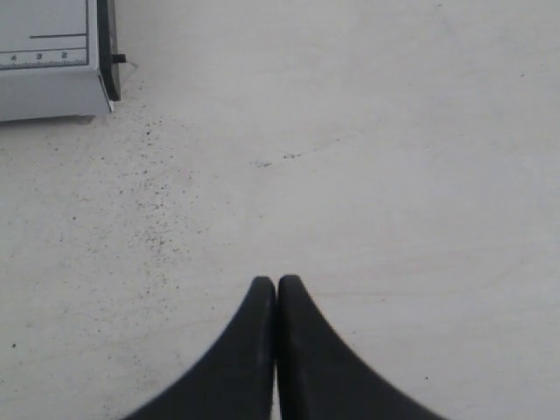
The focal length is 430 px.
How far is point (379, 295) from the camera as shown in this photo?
0.648 feet

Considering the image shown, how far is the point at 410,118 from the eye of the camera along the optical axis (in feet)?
0.81

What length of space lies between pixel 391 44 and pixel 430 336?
0.17 metres

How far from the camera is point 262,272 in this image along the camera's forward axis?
0.643 feet

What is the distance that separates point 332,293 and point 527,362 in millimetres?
90

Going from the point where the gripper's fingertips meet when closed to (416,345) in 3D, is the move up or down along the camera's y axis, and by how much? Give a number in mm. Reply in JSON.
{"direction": "down", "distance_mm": 35}

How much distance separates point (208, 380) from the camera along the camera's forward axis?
70 mm

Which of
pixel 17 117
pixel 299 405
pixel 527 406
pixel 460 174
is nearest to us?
pixel 299 405

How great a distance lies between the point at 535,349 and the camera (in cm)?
19.4

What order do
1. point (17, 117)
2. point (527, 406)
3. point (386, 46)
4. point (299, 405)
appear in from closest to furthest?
point (299, 405)
point (527, 406)
point (17, 117)
point (386, 46)

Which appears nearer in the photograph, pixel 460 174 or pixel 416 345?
pixel 416 345

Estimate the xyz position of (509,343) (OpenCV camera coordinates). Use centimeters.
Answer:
(10.3, 6.8, 19.4)

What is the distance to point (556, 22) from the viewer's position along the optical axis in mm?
300

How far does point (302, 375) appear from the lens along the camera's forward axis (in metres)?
0.07

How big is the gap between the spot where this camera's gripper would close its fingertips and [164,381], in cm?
8.0

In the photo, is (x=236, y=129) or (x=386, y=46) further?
(x=386, y=46)

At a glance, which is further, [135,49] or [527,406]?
[135,49]

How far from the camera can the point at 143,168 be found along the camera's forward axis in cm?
21.2

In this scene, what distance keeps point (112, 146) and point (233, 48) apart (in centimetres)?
9.2

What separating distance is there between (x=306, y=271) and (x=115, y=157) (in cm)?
10.9

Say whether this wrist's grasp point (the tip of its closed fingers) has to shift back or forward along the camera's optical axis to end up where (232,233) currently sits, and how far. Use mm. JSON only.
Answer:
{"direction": "forward", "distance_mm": 83}

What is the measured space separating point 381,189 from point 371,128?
0.04 metres

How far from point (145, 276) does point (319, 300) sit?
0.08 m

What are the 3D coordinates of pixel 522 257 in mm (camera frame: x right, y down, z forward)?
(120, 32, 215)

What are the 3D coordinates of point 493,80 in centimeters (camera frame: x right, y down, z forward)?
(13.2, -6.8, 26.8)

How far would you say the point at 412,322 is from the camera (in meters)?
0.19

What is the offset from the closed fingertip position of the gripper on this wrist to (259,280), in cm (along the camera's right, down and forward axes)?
(-0.4, -0.9, -0.7)
